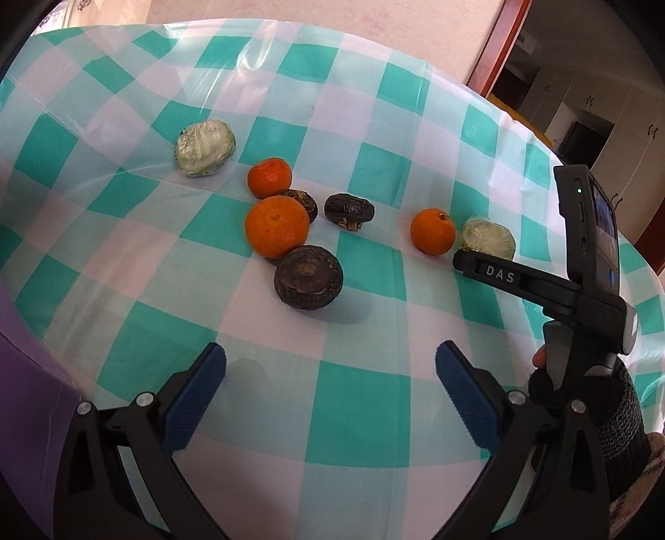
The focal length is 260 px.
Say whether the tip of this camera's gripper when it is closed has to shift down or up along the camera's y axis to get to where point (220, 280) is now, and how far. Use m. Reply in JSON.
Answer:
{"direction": "up", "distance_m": 0.031}

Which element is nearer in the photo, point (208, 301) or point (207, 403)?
point (207, 403)

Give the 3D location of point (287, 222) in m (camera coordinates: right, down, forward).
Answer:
(-0.027, -0.030, 0.151)

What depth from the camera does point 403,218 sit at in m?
0.25

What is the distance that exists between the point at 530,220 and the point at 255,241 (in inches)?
13.18

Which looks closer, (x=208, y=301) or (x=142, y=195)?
(x=208, y=301)

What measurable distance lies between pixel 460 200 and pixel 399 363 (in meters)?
0.20

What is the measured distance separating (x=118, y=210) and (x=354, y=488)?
0.822 feet

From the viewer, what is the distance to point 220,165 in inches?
7.82

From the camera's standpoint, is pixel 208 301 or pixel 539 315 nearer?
pixel 208 301

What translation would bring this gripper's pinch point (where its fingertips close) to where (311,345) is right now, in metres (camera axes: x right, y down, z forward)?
(-0.011, 0.005, 0.008)

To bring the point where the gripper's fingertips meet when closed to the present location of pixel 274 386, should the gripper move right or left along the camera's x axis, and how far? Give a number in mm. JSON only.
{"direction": "left", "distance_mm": 28}

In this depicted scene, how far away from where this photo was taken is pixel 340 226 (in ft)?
0.70

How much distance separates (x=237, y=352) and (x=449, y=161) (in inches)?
10.94

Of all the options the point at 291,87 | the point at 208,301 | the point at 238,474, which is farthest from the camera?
the point at 291,87

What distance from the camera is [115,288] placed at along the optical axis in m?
0.12

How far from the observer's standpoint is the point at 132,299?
117mm

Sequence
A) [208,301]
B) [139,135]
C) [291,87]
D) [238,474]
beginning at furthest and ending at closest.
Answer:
[291,87]
[139,135]
[208,301]
[238,474]

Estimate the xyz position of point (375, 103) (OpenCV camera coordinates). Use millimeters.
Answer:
(47, -181, 226)

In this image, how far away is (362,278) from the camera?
18.3 cm

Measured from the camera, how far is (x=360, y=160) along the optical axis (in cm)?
23.9

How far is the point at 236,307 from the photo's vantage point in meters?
0.14

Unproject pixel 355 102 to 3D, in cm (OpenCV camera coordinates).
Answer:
(2.5, -17.9, 22.5)

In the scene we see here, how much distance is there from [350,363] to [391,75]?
11.35 inches

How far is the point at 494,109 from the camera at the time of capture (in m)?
0.24

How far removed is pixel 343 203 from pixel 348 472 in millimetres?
176

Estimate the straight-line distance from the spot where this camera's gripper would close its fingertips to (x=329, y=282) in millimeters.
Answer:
31
